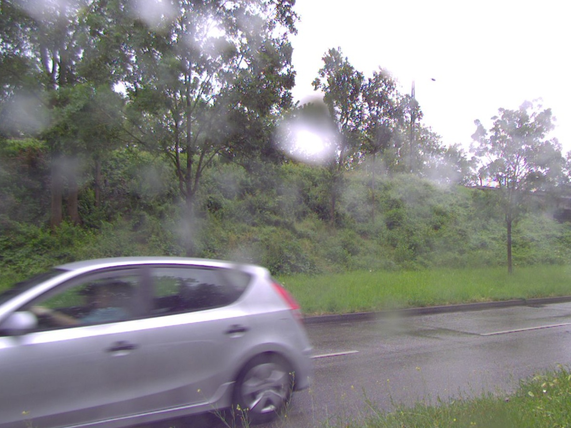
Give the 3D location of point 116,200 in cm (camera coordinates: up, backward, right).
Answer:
(50, -1980, -700)

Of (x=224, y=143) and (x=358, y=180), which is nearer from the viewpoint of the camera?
(x=224, y=143)

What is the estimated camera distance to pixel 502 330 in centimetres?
901

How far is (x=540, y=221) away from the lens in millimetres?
33627

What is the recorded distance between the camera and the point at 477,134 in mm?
20881

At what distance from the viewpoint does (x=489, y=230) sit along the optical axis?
28.9 m

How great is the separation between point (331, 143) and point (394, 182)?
8560 millimetres

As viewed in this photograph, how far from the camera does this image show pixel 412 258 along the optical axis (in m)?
22.0

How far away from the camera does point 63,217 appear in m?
17.6

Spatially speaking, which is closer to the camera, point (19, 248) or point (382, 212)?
point (19, 248)

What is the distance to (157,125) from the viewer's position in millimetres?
11518

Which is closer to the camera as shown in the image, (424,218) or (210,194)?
(210,194)

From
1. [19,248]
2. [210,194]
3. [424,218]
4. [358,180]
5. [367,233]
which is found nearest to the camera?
[19,248]

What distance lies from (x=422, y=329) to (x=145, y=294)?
10892mm

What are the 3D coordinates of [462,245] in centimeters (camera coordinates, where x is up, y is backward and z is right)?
(-165, -2561, 961)

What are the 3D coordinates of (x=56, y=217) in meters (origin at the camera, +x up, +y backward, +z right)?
(-0.13, -17.42, -8.31)

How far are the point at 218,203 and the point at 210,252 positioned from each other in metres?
4.10

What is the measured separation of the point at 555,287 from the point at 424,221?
40.7ft

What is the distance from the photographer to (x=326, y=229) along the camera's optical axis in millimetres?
23493

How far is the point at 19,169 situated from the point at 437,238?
20198 mm

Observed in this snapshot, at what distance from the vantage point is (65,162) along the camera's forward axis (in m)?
17.8

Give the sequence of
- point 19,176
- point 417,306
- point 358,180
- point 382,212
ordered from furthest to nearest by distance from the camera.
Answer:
point 358,180 → point 382,212 → point 19,176 → point 417,306

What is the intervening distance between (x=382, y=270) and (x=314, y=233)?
15.3 feet
